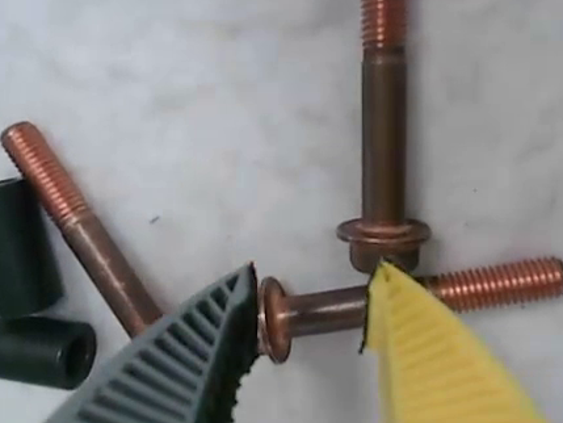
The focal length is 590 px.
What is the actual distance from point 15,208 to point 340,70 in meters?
0.088

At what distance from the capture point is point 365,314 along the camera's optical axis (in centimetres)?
13.2

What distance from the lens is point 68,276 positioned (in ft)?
0.548

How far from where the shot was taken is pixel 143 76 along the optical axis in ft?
0.483

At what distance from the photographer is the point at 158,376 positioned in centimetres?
9.7

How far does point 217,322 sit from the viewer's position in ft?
0.372

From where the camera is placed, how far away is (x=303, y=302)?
13.9 cm

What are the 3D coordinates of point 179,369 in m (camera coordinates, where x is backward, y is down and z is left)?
(-0.098, 0.026, 0.017)

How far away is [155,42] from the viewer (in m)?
0.144

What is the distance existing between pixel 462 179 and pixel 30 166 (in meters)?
0.106

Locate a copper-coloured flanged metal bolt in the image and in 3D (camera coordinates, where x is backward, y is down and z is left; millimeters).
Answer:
(326, 304), at (-138, 22, -10)

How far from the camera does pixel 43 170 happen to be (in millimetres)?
152

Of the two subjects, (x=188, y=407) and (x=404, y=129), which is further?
(x=404, y=129)

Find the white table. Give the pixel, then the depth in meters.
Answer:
(143, 4), 0.142 meters

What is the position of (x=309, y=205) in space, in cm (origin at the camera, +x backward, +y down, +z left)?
(-14.4, -0.1, -0.7)
